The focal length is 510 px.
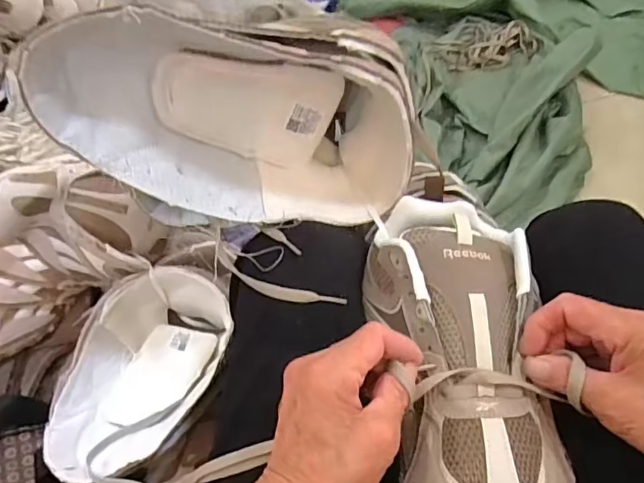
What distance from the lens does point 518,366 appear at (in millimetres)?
305

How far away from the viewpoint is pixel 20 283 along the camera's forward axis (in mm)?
622

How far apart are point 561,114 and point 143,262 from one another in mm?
781

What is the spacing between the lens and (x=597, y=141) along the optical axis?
1.11m

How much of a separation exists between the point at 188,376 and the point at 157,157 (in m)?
0.29

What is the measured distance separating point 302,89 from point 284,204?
86 mm

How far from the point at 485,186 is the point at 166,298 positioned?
22.95 inches

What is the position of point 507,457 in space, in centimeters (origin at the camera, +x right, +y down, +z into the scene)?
(10.5, 12.3, 27.4)

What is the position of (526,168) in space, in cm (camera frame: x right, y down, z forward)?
(36.7, -12.9, 90.0)

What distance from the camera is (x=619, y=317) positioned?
267 mm

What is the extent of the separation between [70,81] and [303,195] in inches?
6.68

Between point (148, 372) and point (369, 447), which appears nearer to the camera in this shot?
point (369, 447)

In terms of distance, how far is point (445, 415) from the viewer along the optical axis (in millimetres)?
300

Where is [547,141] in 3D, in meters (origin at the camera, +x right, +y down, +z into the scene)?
(0.412, -0.180, 0.915)

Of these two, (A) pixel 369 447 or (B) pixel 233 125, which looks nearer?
(A) pixel 369 447

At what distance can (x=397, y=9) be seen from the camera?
4.251 feet

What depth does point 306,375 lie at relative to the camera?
265mm

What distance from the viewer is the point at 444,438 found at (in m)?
0.29

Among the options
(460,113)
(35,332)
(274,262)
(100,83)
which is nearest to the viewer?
(100,83)

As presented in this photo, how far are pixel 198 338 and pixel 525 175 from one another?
634mm

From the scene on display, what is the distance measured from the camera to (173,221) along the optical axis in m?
0.44

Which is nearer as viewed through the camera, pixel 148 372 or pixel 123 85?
pixel 123 85

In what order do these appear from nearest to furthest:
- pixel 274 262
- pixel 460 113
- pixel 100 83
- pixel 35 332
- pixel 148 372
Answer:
pixel 100 83, pixel 274 262, pixel 148 372, pixel 35 332, pixel 460 113
